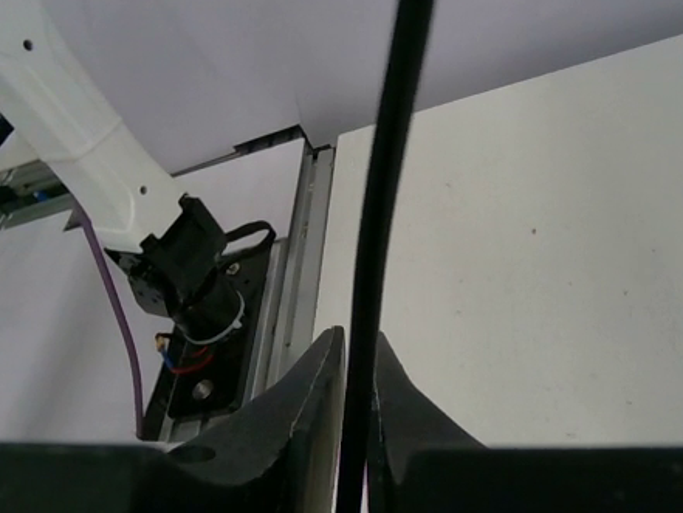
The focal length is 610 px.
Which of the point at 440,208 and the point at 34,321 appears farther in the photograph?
the point at 34,321

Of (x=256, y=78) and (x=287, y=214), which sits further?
(x=256, y=78)

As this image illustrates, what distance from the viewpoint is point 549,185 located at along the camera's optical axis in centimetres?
56.4

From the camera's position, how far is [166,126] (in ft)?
2.703

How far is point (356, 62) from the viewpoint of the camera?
0.741 metres

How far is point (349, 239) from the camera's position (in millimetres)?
624

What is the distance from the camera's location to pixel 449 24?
0.698m

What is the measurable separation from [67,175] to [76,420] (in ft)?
0.906

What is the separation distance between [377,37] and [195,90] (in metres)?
0.239

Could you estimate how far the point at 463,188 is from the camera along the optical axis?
0.609 metres

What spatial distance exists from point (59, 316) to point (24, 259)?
188 mm

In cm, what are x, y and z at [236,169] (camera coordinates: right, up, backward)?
(-13.7, 11.3, -81.0)

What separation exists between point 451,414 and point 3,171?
1122 millimetres

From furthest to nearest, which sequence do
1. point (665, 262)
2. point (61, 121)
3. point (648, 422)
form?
point (665, 262) > point (61, 121) > point (648, 422)

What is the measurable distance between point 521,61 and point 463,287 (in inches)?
13.65

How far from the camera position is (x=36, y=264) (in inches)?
33.54

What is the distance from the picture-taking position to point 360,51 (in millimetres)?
730

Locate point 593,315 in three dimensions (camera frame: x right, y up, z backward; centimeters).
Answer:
(19.2, -4.5, -44.7)

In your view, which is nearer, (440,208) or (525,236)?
(525,236)

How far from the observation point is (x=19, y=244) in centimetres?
91.4

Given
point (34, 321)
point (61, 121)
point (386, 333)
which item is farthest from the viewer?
point (34, 321)

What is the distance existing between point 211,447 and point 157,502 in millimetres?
37

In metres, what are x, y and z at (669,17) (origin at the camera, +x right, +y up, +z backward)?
(0.372, 0.270, -0.668)
